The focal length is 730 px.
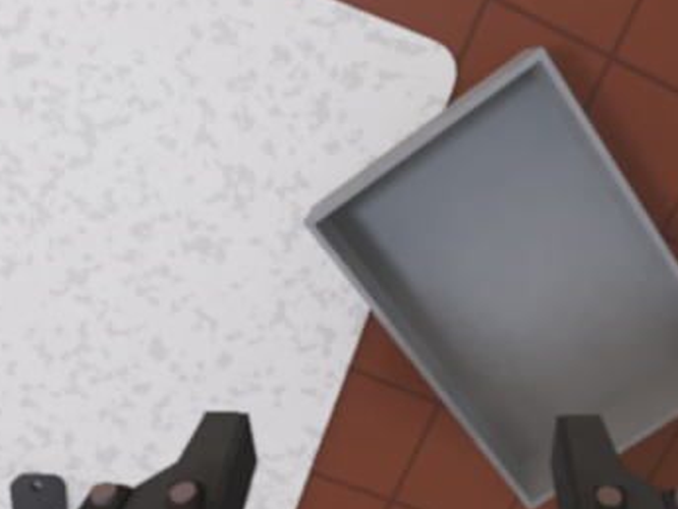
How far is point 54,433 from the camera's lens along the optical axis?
279mm

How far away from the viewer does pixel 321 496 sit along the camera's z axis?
0.282m

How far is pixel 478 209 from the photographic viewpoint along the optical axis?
0.245 metres

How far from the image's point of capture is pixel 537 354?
0.841 ft

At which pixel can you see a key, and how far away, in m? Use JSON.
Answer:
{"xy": [40, 506], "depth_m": 0.283}

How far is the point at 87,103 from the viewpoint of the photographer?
0.819ft

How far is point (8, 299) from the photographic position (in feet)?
0.878

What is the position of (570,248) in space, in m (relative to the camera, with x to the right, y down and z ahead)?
(0.080, -0.002, 0.246)

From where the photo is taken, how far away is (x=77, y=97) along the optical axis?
0.249 m

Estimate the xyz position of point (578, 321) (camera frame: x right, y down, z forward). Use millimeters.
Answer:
(86, 24, 252)

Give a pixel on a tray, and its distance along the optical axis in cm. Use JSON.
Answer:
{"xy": [523, 274], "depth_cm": 25.0}

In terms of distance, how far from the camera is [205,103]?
0.810 ft
